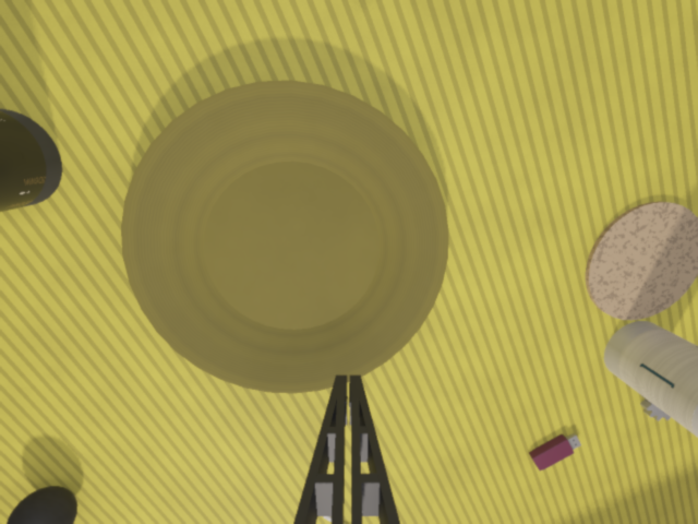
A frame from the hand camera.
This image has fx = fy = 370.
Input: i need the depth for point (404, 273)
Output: approx. 26.3 centimetres
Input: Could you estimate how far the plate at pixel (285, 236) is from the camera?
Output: approx. 25.2 centimetres
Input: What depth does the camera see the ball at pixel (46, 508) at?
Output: approx. 27.1 centimetres
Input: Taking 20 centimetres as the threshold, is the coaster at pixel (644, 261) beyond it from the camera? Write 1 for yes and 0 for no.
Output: 1
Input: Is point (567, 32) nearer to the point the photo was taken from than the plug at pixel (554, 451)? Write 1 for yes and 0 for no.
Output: 1
